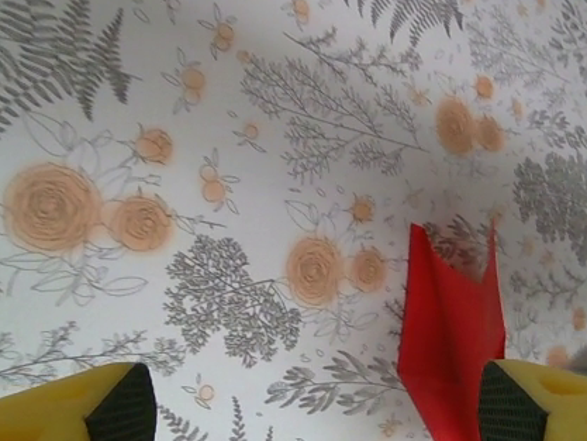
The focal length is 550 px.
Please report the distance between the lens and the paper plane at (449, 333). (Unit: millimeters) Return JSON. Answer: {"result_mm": 372}
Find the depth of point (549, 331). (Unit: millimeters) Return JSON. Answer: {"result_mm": 454}
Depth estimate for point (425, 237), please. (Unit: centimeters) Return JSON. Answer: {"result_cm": 37.7}
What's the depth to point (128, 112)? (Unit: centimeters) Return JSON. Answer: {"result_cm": 27.1}
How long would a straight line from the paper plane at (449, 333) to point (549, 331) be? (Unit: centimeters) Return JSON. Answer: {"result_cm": 13.6}
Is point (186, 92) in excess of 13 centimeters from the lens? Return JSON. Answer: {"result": true}
